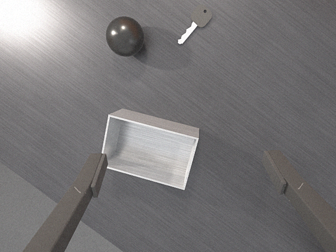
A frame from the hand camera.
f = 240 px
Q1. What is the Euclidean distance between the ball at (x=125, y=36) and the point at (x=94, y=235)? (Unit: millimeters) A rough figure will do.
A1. 1526 millimetres

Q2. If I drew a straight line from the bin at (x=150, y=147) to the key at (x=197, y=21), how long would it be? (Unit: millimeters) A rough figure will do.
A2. 187 millimetres

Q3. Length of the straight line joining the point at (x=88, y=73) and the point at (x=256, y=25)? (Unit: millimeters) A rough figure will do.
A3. 240 millimetres

